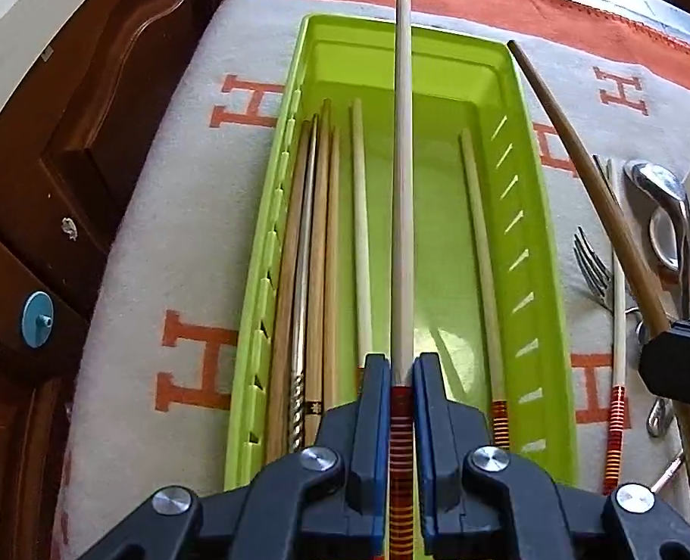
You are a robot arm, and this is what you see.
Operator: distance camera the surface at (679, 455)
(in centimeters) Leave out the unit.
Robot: 18.2
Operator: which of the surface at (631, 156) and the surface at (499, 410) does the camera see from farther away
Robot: surface at (631, 156)
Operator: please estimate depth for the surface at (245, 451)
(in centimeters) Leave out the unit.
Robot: 14.5
